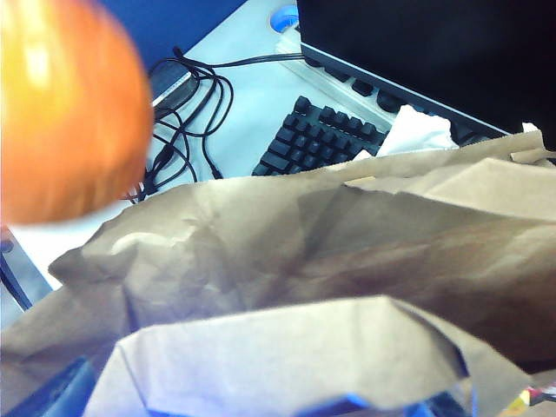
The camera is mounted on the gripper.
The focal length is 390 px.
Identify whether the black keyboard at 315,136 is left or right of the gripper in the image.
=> Going by the photo, right.
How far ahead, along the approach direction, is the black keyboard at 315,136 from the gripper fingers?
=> Approx. 41.7 centimeters.
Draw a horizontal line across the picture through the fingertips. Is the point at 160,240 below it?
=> No.
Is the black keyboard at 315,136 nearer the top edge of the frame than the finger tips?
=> Yes.
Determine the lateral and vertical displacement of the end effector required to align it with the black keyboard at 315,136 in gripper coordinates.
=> Move 4.2 centimeters to the right and 10.5 centimeters down.
